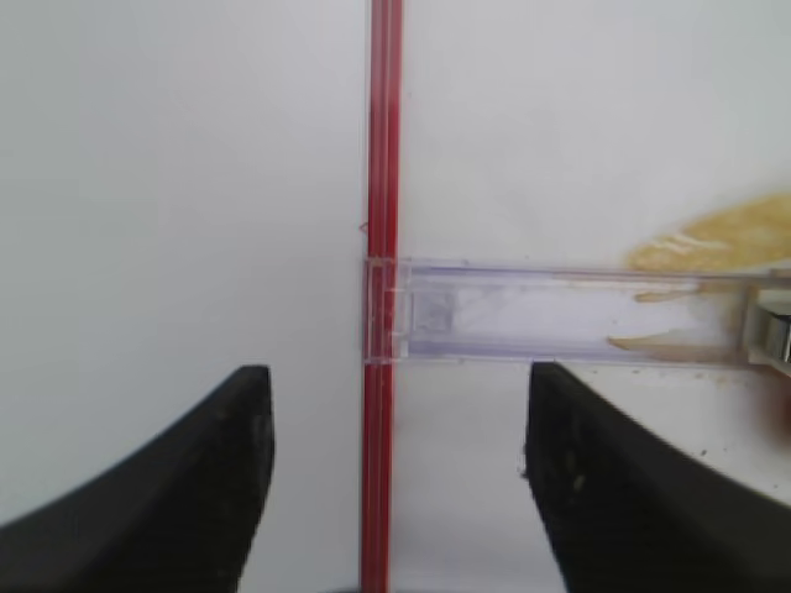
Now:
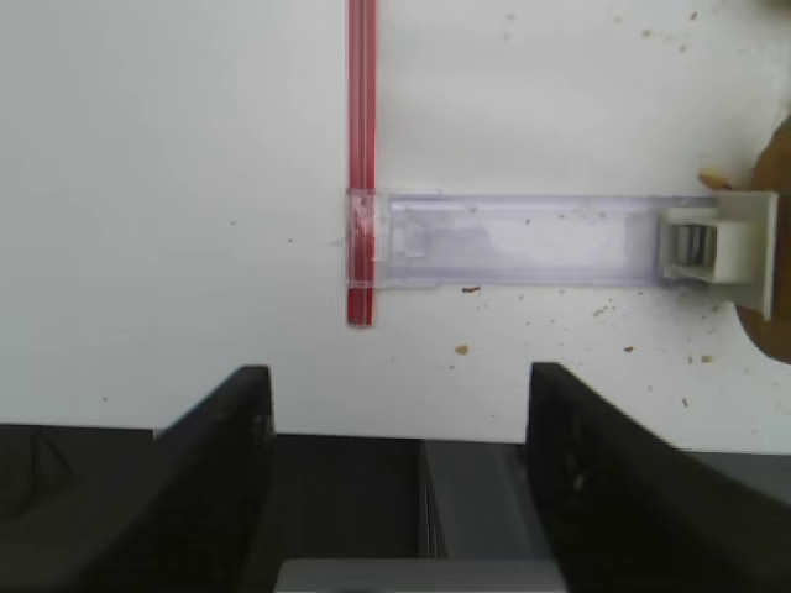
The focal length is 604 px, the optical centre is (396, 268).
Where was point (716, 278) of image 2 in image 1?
out of view
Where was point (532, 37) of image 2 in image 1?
hidden
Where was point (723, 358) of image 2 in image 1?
out of view
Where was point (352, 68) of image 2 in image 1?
[367, 490]
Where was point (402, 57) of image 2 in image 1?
[416, 481]
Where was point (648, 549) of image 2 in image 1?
on the gripper
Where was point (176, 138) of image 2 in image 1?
hidden
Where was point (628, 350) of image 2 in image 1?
out of view
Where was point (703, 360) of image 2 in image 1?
out of view
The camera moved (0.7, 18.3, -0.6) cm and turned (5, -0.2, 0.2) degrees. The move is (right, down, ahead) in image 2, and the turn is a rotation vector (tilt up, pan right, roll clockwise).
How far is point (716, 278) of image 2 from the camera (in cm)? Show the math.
Same point in image 1: out of view, so can't triangulate
Estimated depth ≈ 19.4 cm
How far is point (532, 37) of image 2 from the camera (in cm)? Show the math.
Same point in image 1: hidden, so can't triangulate
Estimated depth ≈ 22.9 cm
